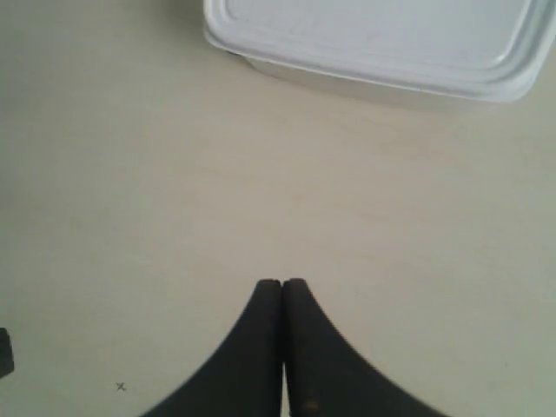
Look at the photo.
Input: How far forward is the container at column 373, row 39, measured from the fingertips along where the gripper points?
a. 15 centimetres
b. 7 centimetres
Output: a.
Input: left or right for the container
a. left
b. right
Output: b.
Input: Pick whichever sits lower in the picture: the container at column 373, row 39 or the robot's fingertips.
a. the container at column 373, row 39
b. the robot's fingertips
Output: b.
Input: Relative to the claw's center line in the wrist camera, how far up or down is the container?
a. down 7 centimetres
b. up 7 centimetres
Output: b.
